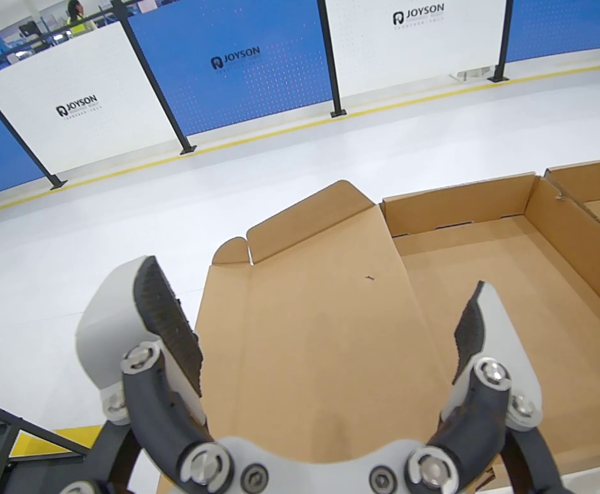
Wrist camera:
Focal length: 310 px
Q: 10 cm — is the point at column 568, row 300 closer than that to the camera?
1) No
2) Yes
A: 1
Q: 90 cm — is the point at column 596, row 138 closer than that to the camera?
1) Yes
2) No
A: 2
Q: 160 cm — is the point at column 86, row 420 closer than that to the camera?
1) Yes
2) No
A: 1
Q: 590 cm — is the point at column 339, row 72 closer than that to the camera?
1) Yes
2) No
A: 1
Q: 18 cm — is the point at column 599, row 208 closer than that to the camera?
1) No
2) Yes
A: 1
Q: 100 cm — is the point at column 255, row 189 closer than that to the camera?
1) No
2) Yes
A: 1
